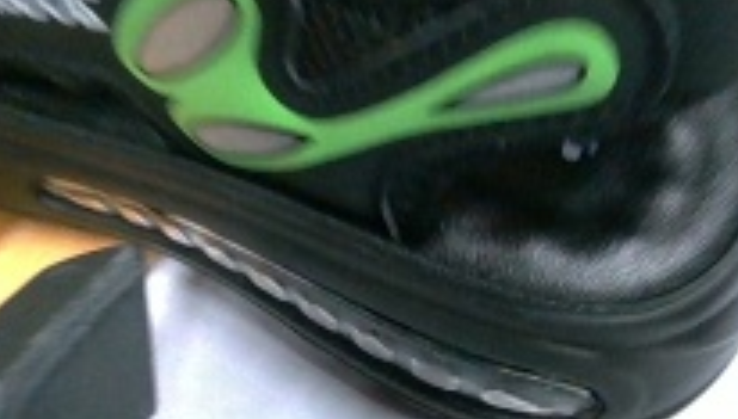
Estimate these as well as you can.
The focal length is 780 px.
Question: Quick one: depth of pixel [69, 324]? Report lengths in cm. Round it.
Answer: Somewhere near 8cm.

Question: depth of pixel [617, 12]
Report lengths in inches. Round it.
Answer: The depth is 3in.

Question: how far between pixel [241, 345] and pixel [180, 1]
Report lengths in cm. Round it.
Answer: About 6cm apart.

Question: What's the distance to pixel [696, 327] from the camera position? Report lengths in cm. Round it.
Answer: It's roughly 10cm from the lens.

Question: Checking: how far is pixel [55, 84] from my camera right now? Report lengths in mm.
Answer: Close to 104mm.

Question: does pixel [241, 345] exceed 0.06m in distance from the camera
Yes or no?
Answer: yes

